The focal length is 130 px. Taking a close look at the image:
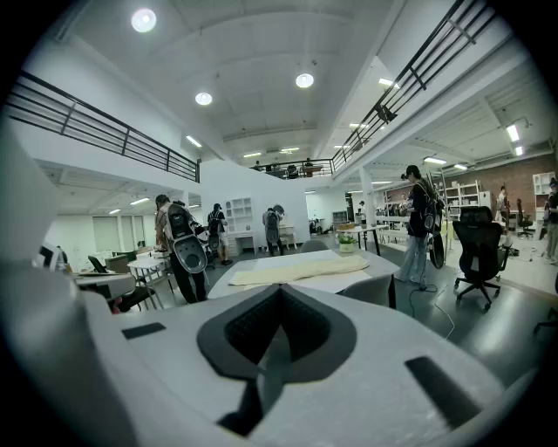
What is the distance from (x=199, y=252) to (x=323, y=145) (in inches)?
315.65

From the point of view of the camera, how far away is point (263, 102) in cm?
484.1

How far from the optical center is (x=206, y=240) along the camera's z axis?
3.66 meters

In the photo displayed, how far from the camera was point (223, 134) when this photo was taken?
665.3 cm

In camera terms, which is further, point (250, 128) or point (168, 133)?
point (250, 128)

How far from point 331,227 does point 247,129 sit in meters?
7.16

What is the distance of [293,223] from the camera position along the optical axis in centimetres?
467.5

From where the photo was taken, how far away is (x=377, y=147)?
268.7cm

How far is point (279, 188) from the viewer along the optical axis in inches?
186.03

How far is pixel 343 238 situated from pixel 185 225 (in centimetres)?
182.1

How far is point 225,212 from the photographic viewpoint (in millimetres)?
4600

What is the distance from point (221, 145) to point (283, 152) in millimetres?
4129

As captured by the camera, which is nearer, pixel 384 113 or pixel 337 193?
pixel 384 113

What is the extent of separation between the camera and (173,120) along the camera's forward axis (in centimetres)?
340.6

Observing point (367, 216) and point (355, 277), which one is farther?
point (367, 216)

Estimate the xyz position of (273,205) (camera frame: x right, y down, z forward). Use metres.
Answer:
(-0.223, -0.461, 4.678)

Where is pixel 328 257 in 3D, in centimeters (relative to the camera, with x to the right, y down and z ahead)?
(42.2, 33.5, 107.8)

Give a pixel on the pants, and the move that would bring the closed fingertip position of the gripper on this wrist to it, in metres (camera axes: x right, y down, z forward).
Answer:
[296, 269], offset (0.132, 0.313, 0.802)
